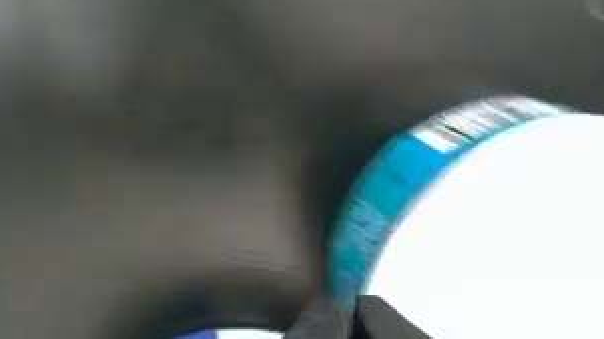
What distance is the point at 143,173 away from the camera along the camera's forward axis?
0.148m

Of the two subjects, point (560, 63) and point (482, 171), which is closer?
point (482, 171)

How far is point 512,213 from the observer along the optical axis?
0.135 metres

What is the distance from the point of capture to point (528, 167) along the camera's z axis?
13.2 centimetres

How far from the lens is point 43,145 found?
143mm

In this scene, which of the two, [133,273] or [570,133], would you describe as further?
[133,273]

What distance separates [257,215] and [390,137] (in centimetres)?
3.6

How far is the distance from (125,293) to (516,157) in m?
0.094

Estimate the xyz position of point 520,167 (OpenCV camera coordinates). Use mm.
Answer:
(44, 0, 132)

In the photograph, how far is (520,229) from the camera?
0.136m

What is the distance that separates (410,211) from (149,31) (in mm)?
66

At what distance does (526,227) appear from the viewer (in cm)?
13.6

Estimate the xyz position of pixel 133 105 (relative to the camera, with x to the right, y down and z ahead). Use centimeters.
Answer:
(-3.7, -1.4, 14.4)

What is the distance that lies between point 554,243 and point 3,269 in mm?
123

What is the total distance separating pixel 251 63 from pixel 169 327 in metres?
0.067

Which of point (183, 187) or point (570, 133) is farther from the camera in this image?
point (183, 187)

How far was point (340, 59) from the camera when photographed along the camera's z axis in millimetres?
149

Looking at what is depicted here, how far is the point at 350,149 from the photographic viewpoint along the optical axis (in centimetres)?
15.5

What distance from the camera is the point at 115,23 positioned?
0.139m

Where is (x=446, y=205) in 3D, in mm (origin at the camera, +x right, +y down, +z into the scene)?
(29, 7, 131)

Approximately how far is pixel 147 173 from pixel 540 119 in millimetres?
85
